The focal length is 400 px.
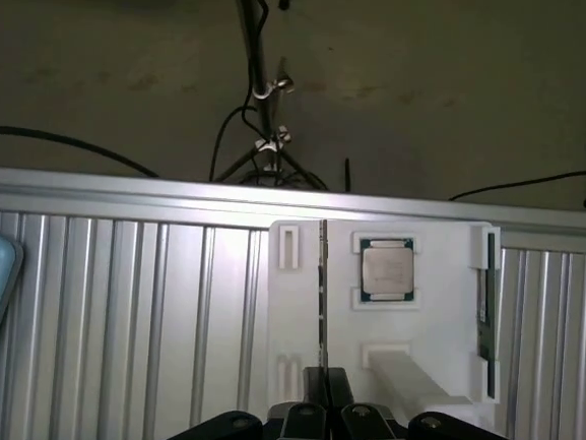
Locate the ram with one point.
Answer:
(324, 287)

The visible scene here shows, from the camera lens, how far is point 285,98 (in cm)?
122.7

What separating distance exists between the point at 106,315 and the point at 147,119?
3.231 ft

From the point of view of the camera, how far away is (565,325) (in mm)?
354

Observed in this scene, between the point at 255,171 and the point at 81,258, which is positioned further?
the point at 255,171

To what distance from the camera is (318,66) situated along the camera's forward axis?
1.240 meters

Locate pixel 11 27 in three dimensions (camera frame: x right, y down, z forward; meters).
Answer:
(-0.851, -0.580, 1.217)

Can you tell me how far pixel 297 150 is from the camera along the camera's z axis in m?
1.210

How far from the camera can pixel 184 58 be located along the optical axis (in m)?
1.228

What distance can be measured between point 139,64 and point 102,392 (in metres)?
1.121

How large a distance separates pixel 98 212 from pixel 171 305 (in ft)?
0.334

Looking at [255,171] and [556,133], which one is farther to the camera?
[556,133]

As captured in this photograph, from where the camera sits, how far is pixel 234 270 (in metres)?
0.348

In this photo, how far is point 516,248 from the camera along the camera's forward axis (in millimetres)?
357

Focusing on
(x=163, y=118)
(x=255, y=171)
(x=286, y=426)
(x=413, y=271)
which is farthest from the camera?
(x=163, y=118)

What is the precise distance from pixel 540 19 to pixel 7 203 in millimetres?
1542

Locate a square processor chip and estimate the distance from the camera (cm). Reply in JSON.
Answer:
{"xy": [388, 268], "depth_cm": 32.9}

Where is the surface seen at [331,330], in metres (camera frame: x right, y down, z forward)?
(0.033, 0.094, 0.337)

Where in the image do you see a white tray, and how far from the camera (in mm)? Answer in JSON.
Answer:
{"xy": [429, 328], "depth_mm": 340}

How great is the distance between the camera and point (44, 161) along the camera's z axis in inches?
46.58
